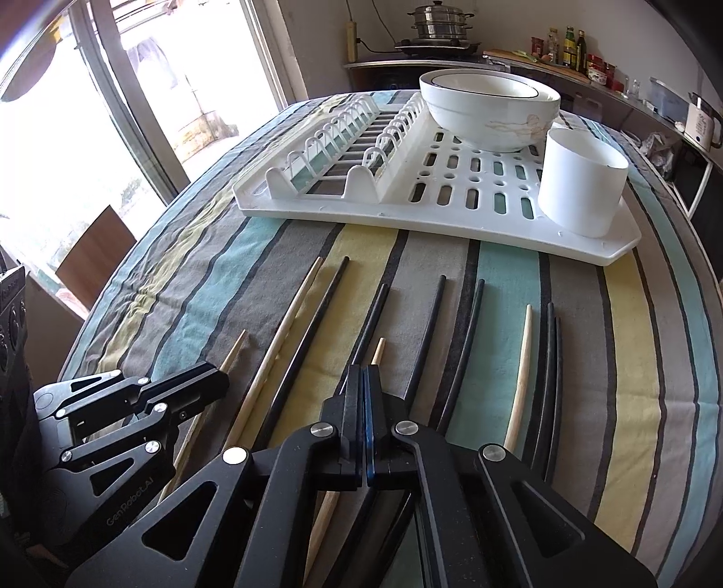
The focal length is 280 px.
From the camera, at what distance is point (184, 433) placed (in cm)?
13.8

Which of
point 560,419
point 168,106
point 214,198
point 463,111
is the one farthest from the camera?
point 168,106

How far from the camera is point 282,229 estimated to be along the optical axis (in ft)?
0.741

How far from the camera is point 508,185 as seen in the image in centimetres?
20.0

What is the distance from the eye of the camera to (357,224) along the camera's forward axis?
8.27 inches

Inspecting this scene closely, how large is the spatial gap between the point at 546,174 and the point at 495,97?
82 mm

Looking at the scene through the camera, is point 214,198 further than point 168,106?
No

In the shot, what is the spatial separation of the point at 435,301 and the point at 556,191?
0.122 m

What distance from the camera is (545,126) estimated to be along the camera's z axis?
0.181 metres

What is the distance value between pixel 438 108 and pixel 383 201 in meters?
0.123

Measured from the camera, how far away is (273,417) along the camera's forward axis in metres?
0.136

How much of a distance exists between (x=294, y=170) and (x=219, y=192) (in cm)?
12.3

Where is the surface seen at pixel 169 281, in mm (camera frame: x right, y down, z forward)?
(-186, -22, 227)

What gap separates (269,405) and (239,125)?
3.094 metres

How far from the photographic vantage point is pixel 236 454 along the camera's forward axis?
67 mm

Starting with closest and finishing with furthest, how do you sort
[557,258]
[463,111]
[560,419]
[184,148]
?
[560,419]
[557,258]
[463,111]
[184,148]

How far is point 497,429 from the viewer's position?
113 mm

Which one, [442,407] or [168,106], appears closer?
[442,407]

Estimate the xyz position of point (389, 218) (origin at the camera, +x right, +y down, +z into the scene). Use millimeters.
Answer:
(20, -59, 185)

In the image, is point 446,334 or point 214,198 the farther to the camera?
point 214,198

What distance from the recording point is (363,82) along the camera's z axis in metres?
1.088

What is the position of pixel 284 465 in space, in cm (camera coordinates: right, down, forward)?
(-2.0, 4.3, 6.3)

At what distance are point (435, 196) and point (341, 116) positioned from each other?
19.6 centimetres
